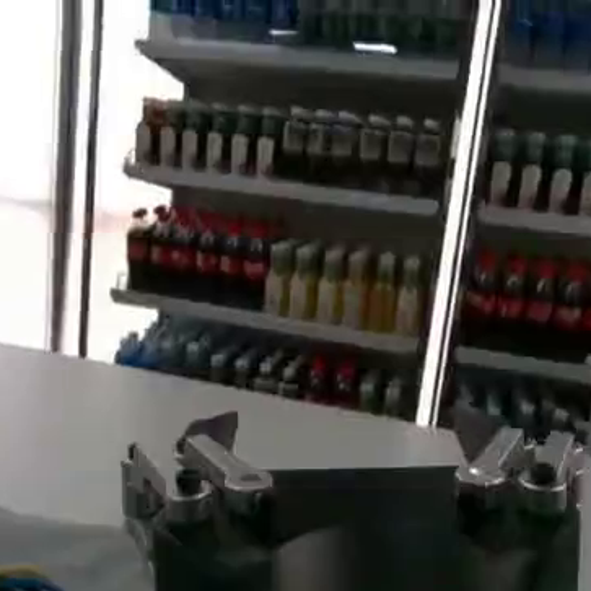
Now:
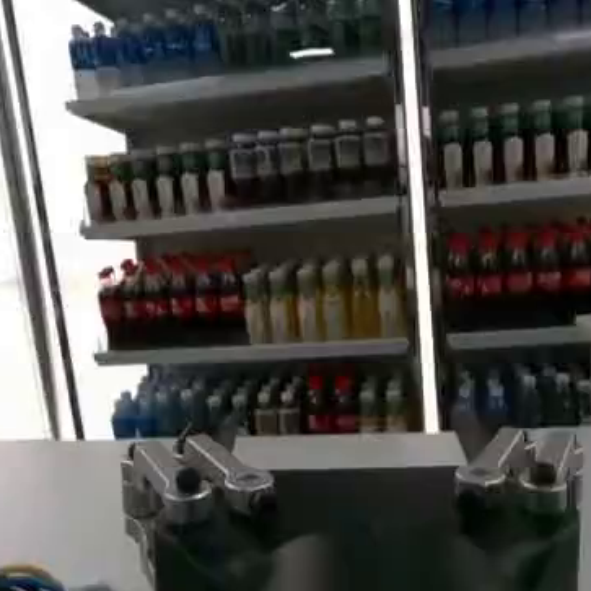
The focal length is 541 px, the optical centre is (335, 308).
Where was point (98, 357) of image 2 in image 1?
[114, 292]
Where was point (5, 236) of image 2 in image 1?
[46, 159]
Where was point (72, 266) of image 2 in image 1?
[107, 200]
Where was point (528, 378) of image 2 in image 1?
[526, 406]
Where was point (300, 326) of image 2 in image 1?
[317, 306]
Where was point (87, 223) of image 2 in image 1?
[131, 162]
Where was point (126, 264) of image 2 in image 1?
[160, 209]
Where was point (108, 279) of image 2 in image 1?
[140, 220]
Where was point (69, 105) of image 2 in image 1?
[139, 44]
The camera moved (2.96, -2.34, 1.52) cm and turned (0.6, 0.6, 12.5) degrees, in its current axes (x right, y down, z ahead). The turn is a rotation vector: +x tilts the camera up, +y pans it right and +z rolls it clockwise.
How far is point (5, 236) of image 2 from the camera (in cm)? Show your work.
Same point in image 1: (46, 159)
Lens distortion: small
With the camera's turn undone = (46, 159) rotated by (-0.6, -0.6, -12.5) degrees = (14, 231)
Parallax in x = 14 − 5 = 9 px, too small to triangulate
Depth by eye ≈ 227.2 cm
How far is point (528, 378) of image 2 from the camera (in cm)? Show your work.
Same point in image 1: (526, 406)
Lens distortion: small
With the camera's turn undone = (526, 406) rotated by (-0.6, -0.6, -12.5) degrees = (537, 368)
Parallax in y = 368 − 378 = -10 px
Pixels from centre = 368 − 308 = 60 px
Depth = (focal length × move down − pixels from centre × move ahead) / parallax = (541 × (-2.34) − 60 × 1.52) / (-10) = (-1265.94 − 91.2) / (-10) = -1357.14 / (-10) = 135.7 cm
